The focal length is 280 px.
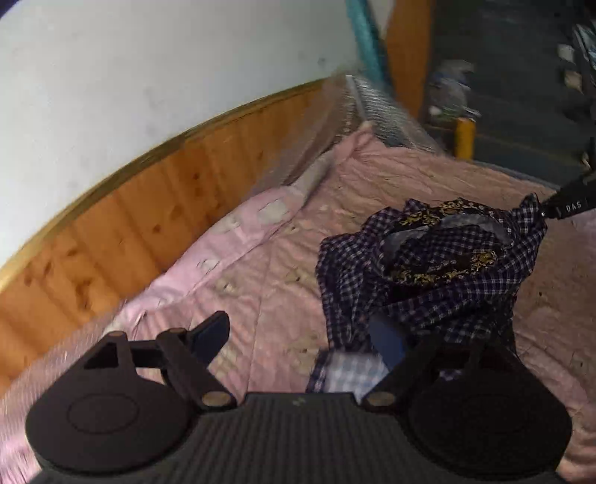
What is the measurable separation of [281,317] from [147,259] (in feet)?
0.776

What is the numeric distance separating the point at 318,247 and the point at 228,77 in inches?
13.62

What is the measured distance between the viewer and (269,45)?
443 millimetres

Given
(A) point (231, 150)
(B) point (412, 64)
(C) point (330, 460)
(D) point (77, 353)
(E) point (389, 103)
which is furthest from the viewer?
(B) point (412, 64)

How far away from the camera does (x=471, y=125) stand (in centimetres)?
105.1

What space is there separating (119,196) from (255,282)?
0.253 metres

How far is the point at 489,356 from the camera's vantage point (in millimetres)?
73

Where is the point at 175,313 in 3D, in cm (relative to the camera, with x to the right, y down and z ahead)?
(-20.3, 10.3, 41.1)

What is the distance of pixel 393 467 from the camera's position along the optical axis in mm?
37

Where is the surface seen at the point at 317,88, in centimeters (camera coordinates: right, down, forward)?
(4.0, -37.9, 57.2)

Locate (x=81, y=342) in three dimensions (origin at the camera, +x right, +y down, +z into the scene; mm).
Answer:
(-349, 147, 320)

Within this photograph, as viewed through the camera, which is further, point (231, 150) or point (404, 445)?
point (231, 150)

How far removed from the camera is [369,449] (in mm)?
43

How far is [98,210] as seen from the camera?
1.039ft

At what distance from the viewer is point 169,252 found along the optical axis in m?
0.433

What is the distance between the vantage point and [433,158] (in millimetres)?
622

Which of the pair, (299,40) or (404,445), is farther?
(299,40)

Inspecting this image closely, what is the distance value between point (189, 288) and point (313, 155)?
39.1 cm

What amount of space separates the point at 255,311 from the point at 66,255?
0.977 feet

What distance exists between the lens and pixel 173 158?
1.272ft

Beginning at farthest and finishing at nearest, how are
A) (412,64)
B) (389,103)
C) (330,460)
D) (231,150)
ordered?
(412,64)
(389,103)
(231,150)
(330,460)

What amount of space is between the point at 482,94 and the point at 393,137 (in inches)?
37.84

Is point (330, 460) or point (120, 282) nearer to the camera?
point (330, 460)
